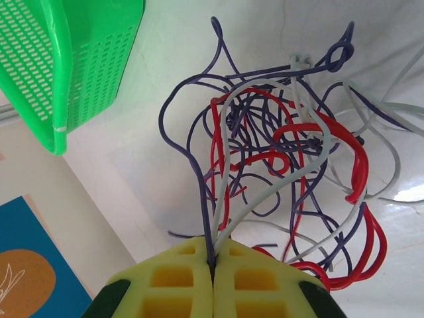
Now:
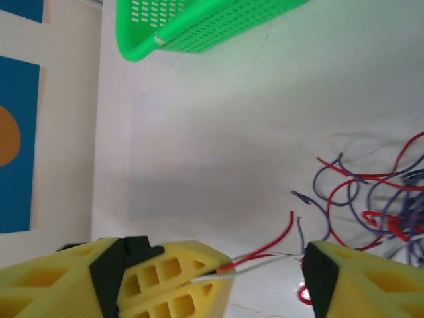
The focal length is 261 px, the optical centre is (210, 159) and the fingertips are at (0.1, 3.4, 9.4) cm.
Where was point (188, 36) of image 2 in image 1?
[84, 104]
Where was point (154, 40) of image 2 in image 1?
[57, 131]
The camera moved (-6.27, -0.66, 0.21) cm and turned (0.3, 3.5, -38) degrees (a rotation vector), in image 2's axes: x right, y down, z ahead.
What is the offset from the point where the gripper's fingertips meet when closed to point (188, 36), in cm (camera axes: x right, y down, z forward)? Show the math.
Match in image 1: (84, 104)
Lens distortion: small
Without the rotation = (84, 104) rotated by (-0.3, -3.5, 38) degrees = (128, 31)
Disparity in x = 128 - 188 = -60 px
Pixels from centre = 128 - 210 = -82 px
Depth = (focal length * move right - pixels from centre * move ahead) / disparity = (261 * (-6.27) - (-82) * 0.21) / (-60) = (-1636.47 - (-17.22)) / (-60) = -1619.25 / (-60) = 27.0 cm
Right of the camera = (x - centre x) * depth / focal length = (188 - 210) * 27.0 / 261 = -2.3 cm
Down from the camera = (y - centre y) * depth / focal length = (36 - 159) * 27.0 / 261 = -12.7 cm
Offset = (right, down, depth) - fingertips = (-2.3, -12.7, 27.0) - (0.1, 3.4, 9.4) = (-2.4, -16.1, 17.6) cm
Would closing now pinch that exact spot? no
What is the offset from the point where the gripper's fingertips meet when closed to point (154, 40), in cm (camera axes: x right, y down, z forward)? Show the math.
Match in image 1: (57, 131)
Lens distortion: small
Without the rotation = (57, 131) rotated by (-0.3, -3.5, 38) degrees = (88, 35)
Disparity in x = 88 - 154 = -66 px
Pixels from centre = 88 - 210 = -122 px
Depth = (focal length * move right - pixels from centre * move ahead) / disparity = (261 * (-6.27) - (-122) * 0.21) / (-66) = (-1636.47 - (-25.62)) / (-66) = -1610.85 / (-66) = 24.4 cm
Right of the camera = (x - centre x) * depth / focal length = (154 - 210) * 24.4 / 261 = -5.2 cm
Down from the camera = (y - centre y) * depth / focal length = (40 - 159) * 24.4 / 261 = -11.1 cm
Offset = (right, down, depth) - fingertips = (-5.2, -11.1, 24.4) - (0.1, 3.4, 9.4) = (-5.3, -14.5, 15.0) cm
Would closing now pinch that exact spot? no
